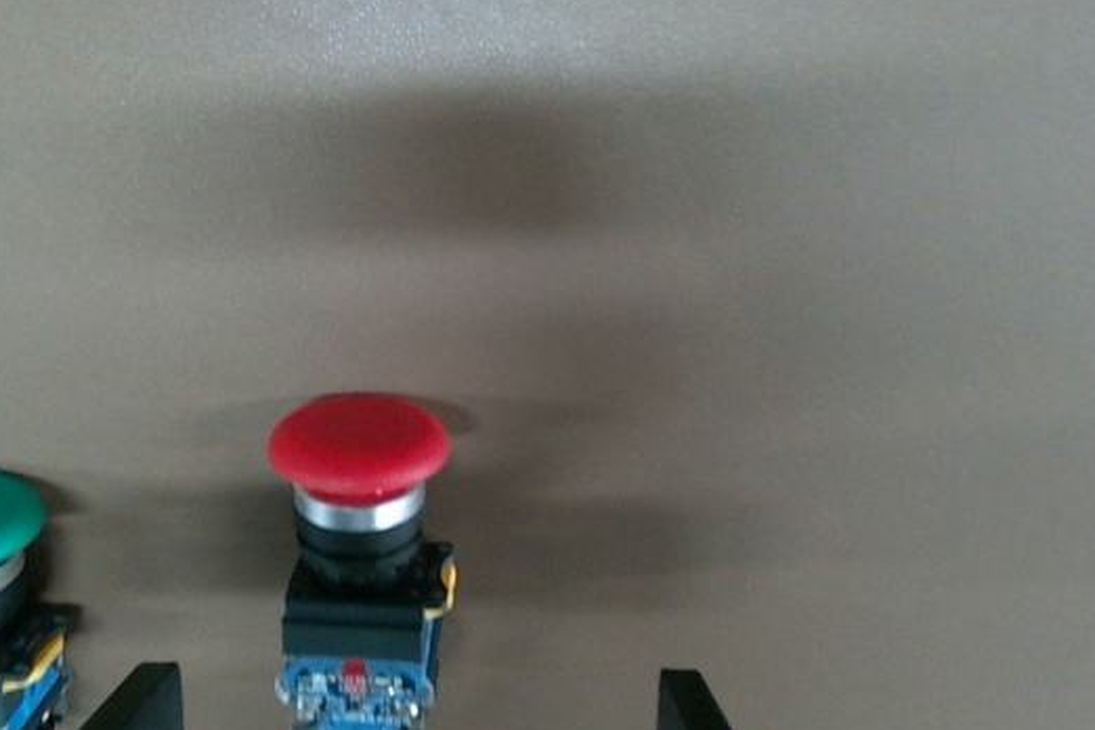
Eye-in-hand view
From the image, the width of the red button near (353, 447) is estimated at 3.9 cm.
In this image, the depth of the red button near (353, 447) is roughly 17.1 cm.
